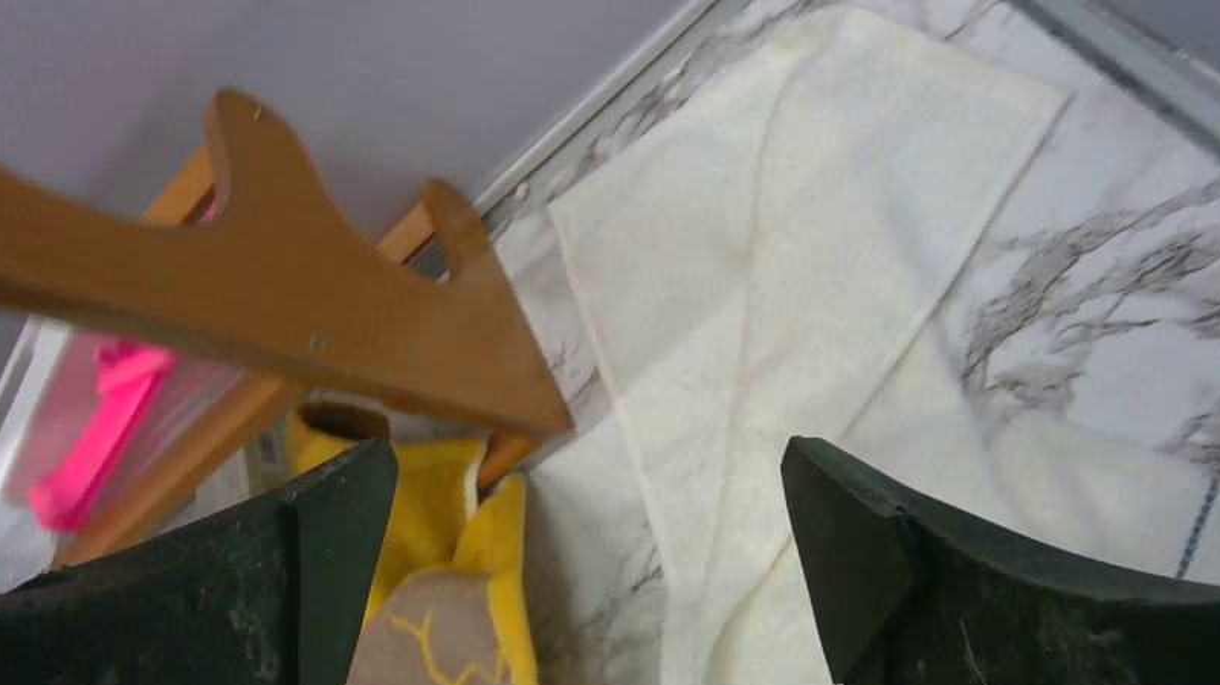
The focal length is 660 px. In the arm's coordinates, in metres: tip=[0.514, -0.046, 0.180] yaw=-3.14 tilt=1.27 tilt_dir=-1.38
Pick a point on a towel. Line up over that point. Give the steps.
Towel: at (770, 232)
Spot straight below the gripper: (797, 519)
Offset right in the picture ≈ 0.002 m
Offset up in the picture ≈ 0.135 m
Picture right, in the arm's axes = (cos(yaw), sin(yaw)) = (cos(-3.14), sin(-3.14)) = (-1.000, -0.002)
Picture up, in the arm's axes = (-sin(yaw), cos(yaw)) = (0.002, -1.000)
Move = offset right × picture right + offset up × picture up = 0.002 × (-1.000, -0.002) + 0.135 × (0.002, -1.000) = (-0.002, -0.135) m
New position = tip + move = (0.514, -0.046) + (-0.002, -0.135) = (0.512, -0.181) m
Distance to move = √((-0.002)² + (-0.135)²) = 0.135 m
Lined up already (within 0.02 m)? 0.135 ≥ 0.02, so no
